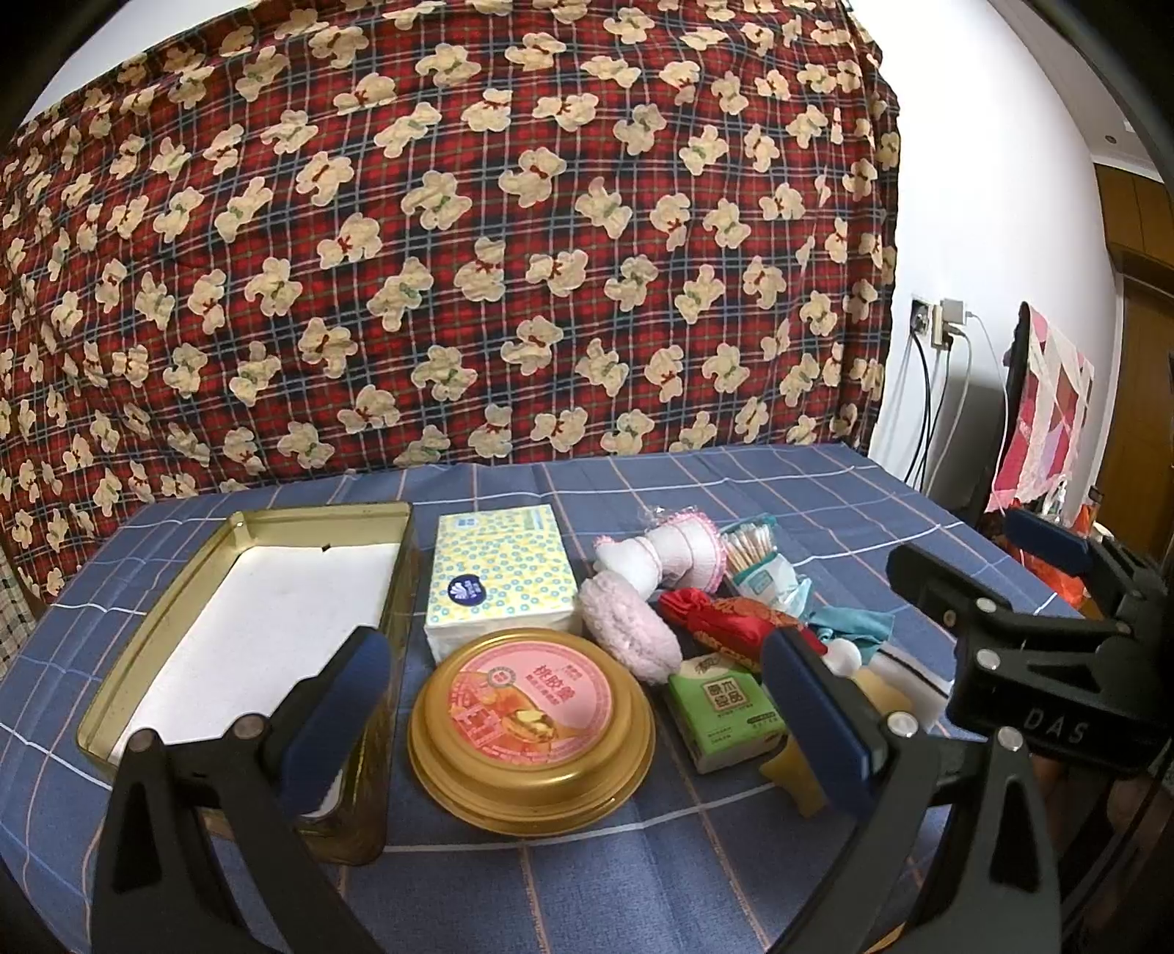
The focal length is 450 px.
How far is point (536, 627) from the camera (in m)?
0.251
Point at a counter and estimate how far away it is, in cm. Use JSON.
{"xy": [733, 478], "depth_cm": 55.6}
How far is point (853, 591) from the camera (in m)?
0.336
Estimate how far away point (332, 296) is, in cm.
40.9
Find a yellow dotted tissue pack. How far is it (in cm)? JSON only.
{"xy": [500, 573], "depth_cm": 27.5}
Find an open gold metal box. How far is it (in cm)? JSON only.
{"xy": [249, 624], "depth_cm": 27.2}
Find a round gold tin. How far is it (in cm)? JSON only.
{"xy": [530, 727], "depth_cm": 17.6}
